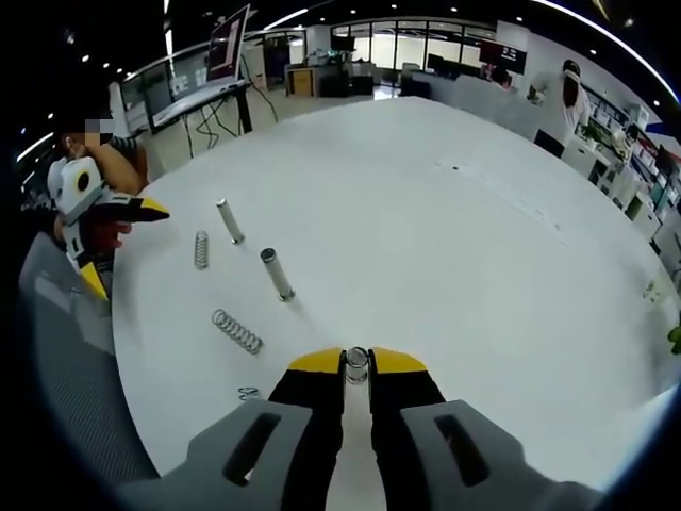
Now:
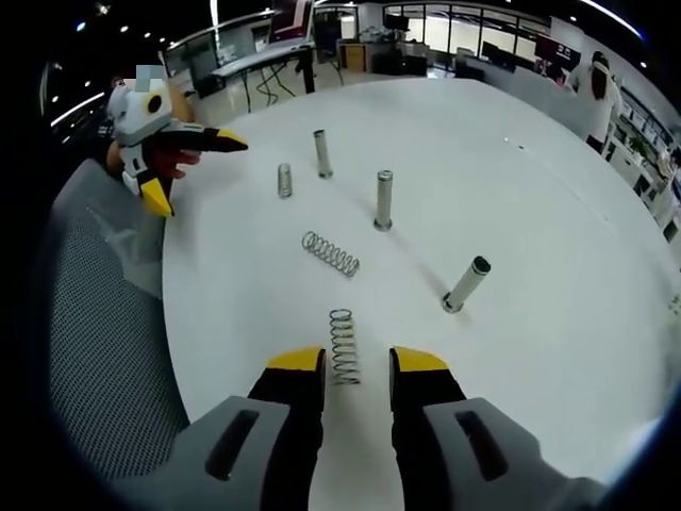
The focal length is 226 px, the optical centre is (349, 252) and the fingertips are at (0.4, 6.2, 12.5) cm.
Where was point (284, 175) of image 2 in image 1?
[201, 244]
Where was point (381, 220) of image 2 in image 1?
[282, 292]
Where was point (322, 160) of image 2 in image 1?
[230, 226]
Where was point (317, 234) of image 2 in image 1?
[225, 312]
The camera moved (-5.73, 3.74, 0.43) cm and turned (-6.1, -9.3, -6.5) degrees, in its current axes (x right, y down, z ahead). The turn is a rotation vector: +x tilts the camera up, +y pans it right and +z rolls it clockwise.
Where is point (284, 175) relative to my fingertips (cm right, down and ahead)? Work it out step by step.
Match in image 1: (201, 244)
Lens distortion: too large to triangulate
Depth ≈ 25.2 cm
Right of the camera ≈ -7.8 cm
Down from the camera ≈ -9.2 cm
Offset = (right, down, depth) - fingertips = (-7.8, -9.2, 25.2) - (0.4, 6.2, 12.5) = (-8.2, -15.4, 12.7) cm
Would closing now pinch that exact spot? no
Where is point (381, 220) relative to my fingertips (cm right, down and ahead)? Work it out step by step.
Match in image 1: (282, 292)
Lens distortion: small
With the camera's turn undone = (282, 292) rotated by (6.1, 9.3, 6.5) degrees = (318, 261)
Disparity in x = 318 - 381 = -63 px
Pixels from centre = 318 - 349 = -31 px
Depth = (focal length · move right - pixels from centre · move ahead) / disparity = (226 · (-5.73) - (-31) · 0.43) / (-63) = (-1294.98 - (-13.33)) / (-63) = -1281.65 / (-63) = 20.3 cm
Right of the camera = (x - centre x) · depth / focal length = (381 - 349) · 20.3 / 226 = 2.9 cm
Down from the camera = (y - centre y) · depth / focal length = (220 - 252) · 20.3 / 226 = -2.9 cm
Offset = (right, down, depth) - fingertips = (2.9, -2.9, 20.3) - (0.4, 6.2, 12.5) = (2.5, -9.1, 7.8) cm
Would closing now pinch that exact spot? no
